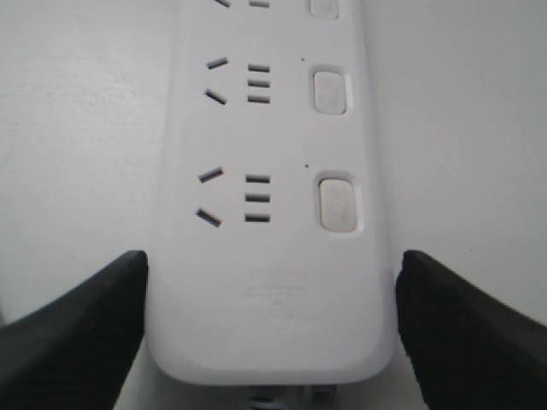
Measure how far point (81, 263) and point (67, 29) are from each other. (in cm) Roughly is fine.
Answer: Roughly 10 cm
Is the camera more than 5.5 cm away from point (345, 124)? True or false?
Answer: True
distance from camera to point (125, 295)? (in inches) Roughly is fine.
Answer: Roughly 4 in
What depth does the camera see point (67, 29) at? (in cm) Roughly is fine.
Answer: Roughly 18 cm
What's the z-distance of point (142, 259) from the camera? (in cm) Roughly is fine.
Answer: Roughly 11 cm
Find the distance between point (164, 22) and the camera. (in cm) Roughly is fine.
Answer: Roughly 18 cm
